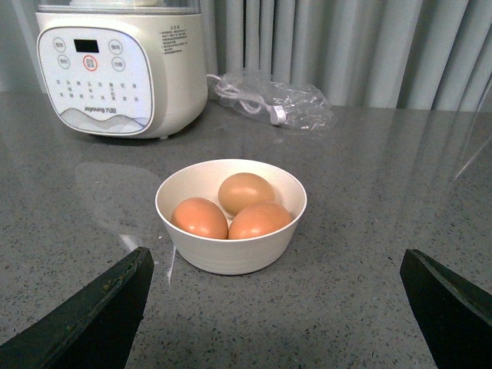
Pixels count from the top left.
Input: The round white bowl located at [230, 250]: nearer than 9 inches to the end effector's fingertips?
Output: Yes
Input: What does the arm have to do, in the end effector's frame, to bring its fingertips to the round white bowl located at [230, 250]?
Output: 0.7 inches to the left, then 2.6 inches down, then 3.1 inches forward
